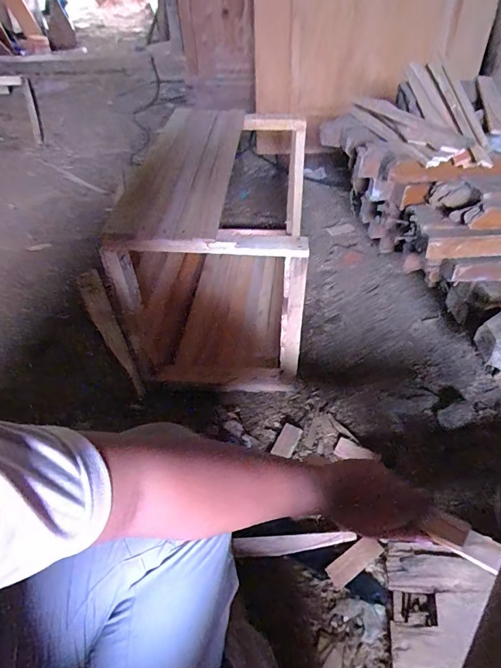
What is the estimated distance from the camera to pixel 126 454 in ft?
1.089

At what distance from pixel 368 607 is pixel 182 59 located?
5.584 feet

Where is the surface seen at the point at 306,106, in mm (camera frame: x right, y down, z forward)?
(164, -652, 1195)

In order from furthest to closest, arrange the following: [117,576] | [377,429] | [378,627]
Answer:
1. [377,429]
2. [378,627]
3. [117,576]

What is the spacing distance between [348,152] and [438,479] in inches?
24.78

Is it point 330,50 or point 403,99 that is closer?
point 403,99

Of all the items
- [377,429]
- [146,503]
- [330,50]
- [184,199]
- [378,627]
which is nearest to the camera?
[146,503]

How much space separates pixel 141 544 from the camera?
1.266 ft

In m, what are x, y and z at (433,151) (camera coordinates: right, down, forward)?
(0.308, -0.305, 0.684)

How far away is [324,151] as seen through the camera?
50.39 inches

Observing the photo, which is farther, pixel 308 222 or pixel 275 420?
pixel 308 222

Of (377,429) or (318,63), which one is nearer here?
(377,429)

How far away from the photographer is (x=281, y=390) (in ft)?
2.654

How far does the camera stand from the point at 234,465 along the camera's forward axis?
15.66 inches

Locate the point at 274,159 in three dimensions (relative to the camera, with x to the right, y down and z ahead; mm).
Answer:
(80, -550, 1307)

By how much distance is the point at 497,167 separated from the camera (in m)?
0.680

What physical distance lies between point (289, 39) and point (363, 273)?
0.703 meters

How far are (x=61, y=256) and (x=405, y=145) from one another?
60.1cm

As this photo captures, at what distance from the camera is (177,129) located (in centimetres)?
86.7

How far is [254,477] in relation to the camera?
0.406 meters

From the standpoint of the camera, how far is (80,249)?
60.8 centimetres

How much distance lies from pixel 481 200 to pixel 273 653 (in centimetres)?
73.1

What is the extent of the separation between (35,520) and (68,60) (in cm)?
201.4
